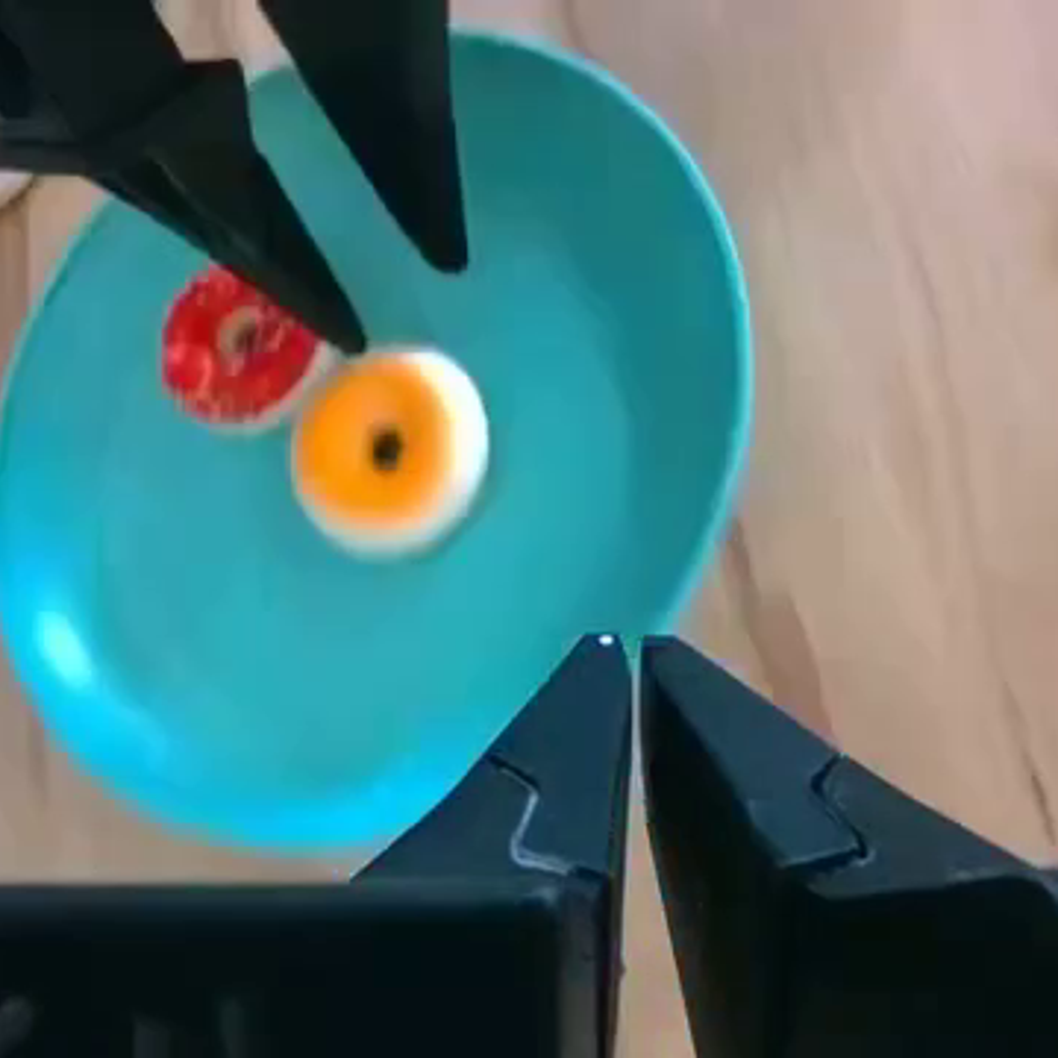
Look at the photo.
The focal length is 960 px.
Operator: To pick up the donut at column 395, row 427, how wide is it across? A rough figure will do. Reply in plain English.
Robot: The donut at column 395, row 427 has a width of 5 cm.
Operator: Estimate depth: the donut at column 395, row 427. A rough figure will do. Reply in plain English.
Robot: The estimated depth of the donut at column 395, row 427 from the camera is 22 cm.
